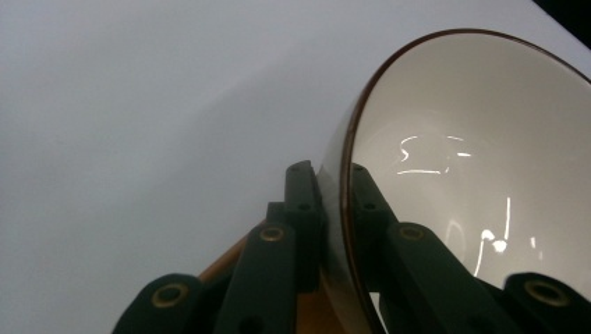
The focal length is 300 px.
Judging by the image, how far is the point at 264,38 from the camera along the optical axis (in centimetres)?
16.6

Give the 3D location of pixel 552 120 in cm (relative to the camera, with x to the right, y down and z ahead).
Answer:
(8.4, -1.5, 9.8)

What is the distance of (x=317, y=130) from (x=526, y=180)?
0.09 meters

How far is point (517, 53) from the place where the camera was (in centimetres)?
9.0

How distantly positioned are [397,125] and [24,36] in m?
0.16

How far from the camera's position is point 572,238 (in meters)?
0.10

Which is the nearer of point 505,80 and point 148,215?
point 505,80

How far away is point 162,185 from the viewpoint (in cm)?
12.4

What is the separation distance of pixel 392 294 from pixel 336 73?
135 mm

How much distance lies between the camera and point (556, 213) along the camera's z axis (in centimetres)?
10.1

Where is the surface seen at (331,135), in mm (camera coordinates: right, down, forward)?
(18, -16, 155)

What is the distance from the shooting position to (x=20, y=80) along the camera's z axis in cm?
12.2

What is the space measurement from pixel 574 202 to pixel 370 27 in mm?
147

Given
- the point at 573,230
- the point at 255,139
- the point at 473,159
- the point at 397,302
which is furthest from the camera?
the point at 255,139

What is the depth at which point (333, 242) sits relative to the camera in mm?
70

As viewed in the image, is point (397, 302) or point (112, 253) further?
point (112, 253)

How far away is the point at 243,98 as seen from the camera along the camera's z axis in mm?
149
